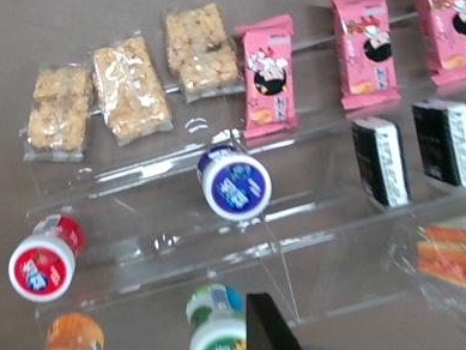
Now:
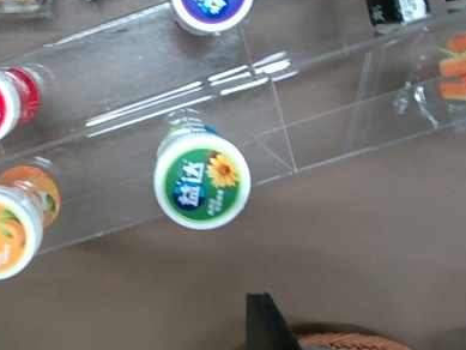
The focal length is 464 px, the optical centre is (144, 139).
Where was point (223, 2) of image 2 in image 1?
[246, 199]
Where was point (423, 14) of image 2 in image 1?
[405, 201]
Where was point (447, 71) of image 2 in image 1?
[423, 252]
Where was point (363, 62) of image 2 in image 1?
[357, 200]
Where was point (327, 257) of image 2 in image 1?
out of view
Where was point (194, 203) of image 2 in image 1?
out of view
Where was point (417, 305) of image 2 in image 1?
out of view
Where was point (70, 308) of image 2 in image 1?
out of view
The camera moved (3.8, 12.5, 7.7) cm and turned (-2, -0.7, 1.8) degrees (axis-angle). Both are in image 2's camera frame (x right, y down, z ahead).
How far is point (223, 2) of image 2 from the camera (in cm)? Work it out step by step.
Same point in image 1: (246, 199)
Lens distortion: small
With the camera's turn undone = (246, 199) rotated by (2, 0.7, -1.8) degrees = (253, 179)
Disparity in y = 179 - 2 = 177 px
Pixels from centre = 179 - 139 = 40 px
Depth = (focal length × move down - pixels from centre × move ahead) / disparity = (464 × 12.5 - 40 × 7.7) / 177 = (5800 - 308) / 177 = 5492 / 177 = 31.0 cm
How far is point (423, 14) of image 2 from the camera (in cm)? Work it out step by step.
Same point in image 1: (405, 201)
Lens distortion: small
With the camera's turn undone = (405, 201) rotated by (2, 0.7, -1.8) degrees = (413, 177)
Disparity in y = 177 - 14 = 163 px
Pixels from centre = 177 - 139 = 38 px
Depth = (focal length × move down - pixels from centre × move ahead) / disparity = (464 × 12.5 - 38 × 7.7) / 163 = (5800 - 292.6) / 163 = 5507.4 / 163 = 33.8 cm
